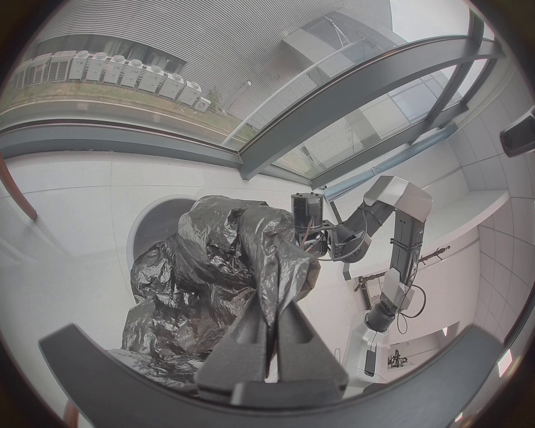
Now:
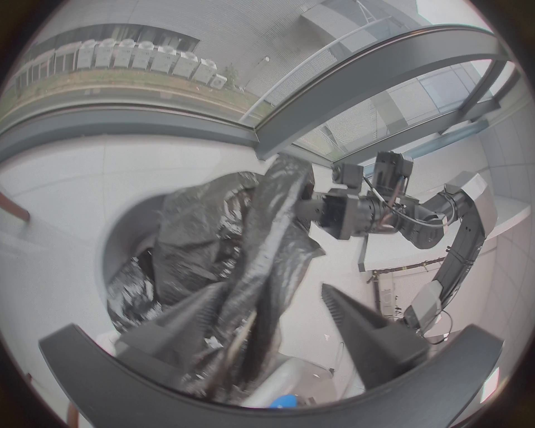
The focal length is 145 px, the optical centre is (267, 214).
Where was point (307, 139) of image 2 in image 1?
[286, 159]
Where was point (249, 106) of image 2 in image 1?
[232, 129]
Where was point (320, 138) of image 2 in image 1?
[298, 158]
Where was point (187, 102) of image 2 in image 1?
[181, 128]
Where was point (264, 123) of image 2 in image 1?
[247, 147]
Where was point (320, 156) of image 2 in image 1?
[299, 175]
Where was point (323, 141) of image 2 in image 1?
[302, 160]
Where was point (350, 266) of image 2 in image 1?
[335, 276]
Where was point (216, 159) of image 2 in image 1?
[206, 178]
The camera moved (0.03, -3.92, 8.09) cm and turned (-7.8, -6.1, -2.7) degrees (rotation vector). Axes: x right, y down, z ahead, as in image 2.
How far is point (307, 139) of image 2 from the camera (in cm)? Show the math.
Match in image 1: (286, 159)
Lens distortion: too large to triangulate
Estimated depth ≈ 103.5 cm
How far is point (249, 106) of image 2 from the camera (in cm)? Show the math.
Match in image 1: (232, 129)
Lens distortion: too large to triangulate
Estimated depth ≈ 55.0 cm
